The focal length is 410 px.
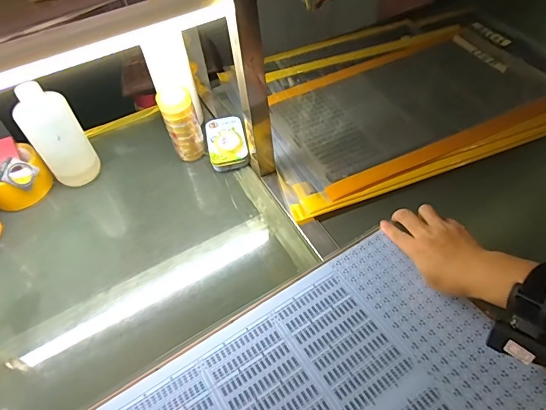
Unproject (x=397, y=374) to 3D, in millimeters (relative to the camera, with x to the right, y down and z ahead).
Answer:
(137, 186, 446)

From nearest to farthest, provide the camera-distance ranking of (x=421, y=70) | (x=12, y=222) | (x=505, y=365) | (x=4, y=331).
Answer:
(x=505, y=365) < (x=4, y=331) < (x=12, y=222) < (x=421, y=70)

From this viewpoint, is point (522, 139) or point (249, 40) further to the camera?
point (522, 139)

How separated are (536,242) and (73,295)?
4.875 feet

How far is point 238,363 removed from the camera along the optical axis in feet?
1.53

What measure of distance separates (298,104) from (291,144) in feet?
0.35

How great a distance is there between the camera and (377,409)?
16.73 inches

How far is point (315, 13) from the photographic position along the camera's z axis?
179.9 centimetres

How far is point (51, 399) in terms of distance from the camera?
1.521 ft

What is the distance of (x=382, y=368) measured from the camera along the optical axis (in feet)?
1.48

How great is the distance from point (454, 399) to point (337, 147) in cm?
40.9

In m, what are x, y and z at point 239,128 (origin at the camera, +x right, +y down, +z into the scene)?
(-0.056, -0.130, 0.687)

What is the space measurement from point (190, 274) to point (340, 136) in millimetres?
350

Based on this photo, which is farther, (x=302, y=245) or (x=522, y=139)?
(x=522, y=139)

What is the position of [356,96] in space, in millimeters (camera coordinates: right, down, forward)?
(160, -206, 778)

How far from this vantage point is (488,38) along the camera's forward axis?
0.86 meters

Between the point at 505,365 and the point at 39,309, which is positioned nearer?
the point at 505,365

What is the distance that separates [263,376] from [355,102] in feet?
1.72

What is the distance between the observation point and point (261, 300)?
51.6 centimetres

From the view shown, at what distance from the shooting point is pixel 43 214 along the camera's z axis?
0.70 meters

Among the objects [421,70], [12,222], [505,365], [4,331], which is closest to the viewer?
[505,365]

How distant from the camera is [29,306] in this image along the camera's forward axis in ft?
1.78

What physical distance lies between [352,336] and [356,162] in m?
0.29
